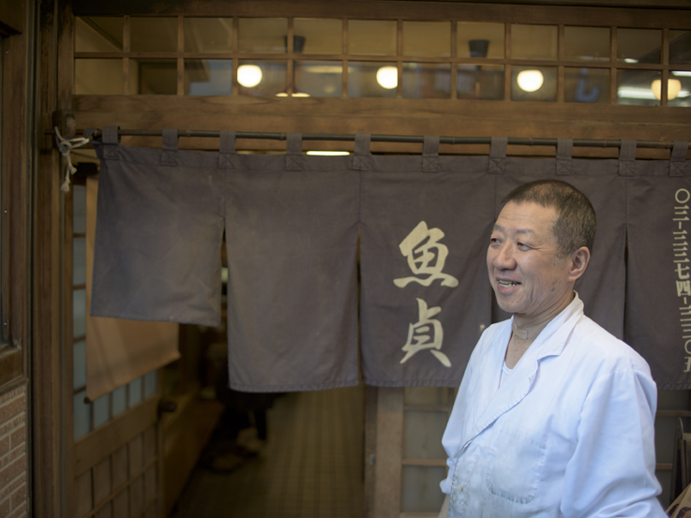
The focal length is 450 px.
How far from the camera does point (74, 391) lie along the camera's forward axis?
11.1ft

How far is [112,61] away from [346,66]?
178 cm

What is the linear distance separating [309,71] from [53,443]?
3.09 meters

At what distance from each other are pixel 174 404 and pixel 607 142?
4196mm

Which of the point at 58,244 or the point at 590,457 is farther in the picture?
the point at 58,244

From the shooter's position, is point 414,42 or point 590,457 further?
point 414,42

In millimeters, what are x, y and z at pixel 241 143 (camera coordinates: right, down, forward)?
(-707, -785, 3091)

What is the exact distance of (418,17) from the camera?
10.3ft

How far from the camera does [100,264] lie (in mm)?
3013

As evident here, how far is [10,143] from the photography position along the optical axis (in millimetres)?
2831

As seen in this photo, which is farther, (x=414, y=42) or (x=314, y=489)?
(x=314, y=489)

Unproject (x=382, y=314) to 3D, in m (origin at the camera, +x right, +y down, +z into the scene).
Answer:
(0.25, 0.37, 3.05)

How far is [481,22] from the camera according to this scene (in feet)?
10.3

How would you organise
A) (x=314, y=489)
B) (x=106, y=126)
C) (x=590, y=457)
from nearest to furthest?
1. (x=590, y=457)
2. (x=106, y=126)
3. (x=314, y=489)

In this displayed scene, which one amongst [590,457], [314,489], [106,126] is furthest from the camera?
[314,489]

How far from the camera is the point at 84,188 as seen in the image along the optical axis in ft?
11.6

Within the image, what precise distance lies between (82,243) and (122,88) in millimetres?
1219

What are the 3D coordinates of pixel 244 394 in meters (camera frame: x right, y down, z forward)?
(-1.45, 1.94, 6.49)

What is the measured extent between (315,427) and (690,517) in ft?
21.1

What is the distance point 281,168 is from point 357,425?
21.2ft

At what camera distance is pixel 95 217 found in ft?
11.8

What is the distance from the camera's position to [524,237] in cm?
164

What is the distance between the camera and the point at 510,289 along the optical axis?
1697mm
